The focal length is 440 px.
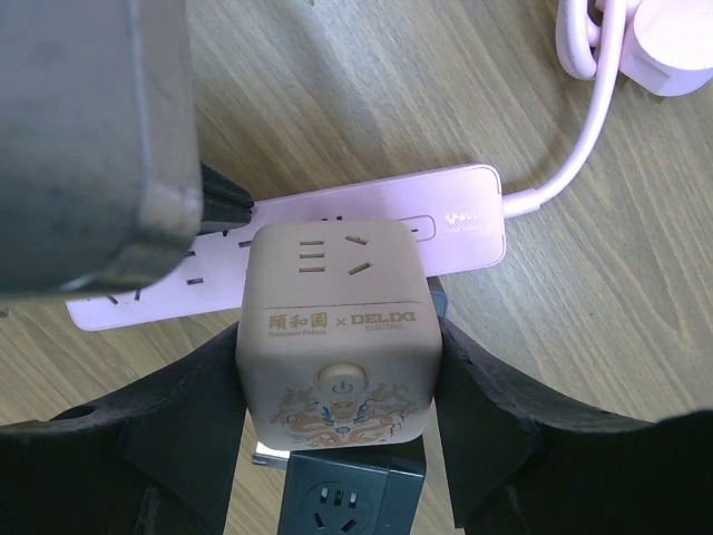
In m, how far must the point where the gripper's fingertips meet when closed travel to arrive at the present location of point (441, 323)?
0.03

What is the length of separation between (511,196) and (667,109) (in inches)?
3.14

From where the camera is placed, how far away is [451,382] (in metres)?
0.11

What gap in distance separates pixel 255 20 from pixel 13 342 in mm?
215

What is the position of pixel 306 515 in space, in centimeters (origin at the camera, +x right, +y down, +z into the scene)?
(-2.3, 10.7, 19.1)

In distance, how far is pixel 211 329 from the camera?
0.23 m

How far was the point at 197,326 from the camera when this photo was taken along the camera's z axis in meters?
0.23

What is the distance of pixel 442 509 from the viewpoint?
0.845ft

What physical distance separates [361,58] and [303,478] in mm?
183

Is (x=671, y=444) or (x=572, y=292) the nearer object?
(x=671, y=444)

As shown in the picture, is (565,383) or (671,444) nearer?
(671,444)

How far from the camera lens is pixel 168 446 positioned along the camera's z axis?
0.08 metres

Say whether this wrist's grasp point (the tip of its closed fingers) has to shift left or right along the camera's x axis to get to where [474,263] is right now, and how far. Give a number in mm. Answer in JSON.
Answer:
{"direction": "right", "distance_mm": 54}

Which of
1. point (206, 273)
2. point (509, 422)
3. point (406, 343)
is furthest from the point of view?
point (206, 273)

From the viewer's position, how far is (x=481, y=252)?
18.6cm

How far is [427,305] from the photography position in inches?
4.89

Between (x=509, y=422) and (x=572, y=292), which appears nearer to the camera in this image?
(x=509, y=422)

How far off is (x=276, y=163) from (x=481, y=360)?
14.2 centimetres

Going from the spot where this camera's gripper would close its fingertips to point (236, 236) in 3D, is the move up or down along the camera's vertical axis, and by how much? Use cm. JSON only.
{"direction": "up", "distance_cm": 3.4}

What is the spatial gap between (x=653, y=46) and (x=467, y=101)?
0.07 metres

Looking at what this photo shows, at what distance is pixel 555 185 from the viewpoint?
185 millimetres

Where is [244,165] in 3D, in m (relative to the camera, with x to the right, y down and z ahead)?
(-0.054, -0.050, 0.207)

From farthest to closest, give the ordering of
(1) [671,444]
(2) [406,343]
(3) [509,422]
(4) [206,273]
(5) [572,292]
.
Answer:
(5) [572,292]
(4) [206,273]
(2) [406,343]
(3) [509,422]
(1) [671,444]

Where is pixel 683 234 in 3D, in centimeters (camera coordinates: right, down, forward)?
(15.3, -1.7, 20.6)

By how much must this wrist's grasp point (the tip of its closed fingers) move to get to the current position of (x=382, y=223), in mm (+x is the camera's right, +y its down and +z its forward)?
(13, -35, 2)

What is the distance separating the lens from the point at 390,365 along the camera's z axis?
0.389 ft

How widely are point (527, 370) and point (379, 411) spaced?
127 mm
